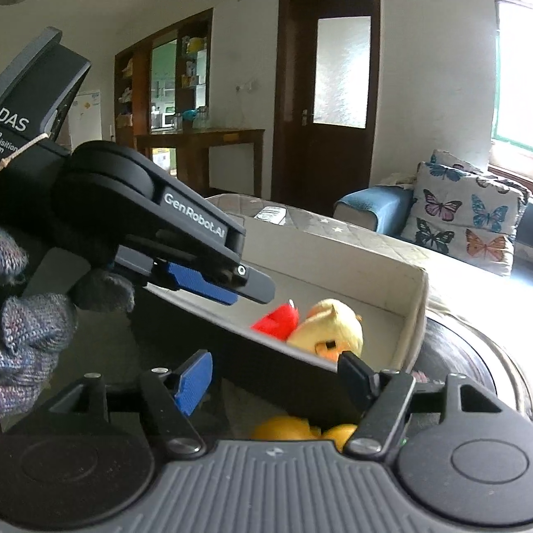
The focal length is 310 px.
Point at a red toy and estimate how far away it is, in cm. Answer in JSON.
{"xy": [277, 322], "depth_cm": 25.5}
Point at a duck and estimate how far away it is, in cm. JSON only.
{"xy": [328, 331], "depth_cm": 24.1}
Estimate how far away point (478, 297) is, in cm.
39.0
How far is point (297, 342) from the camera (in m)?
0.250
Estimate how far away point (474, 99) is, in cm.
129.1
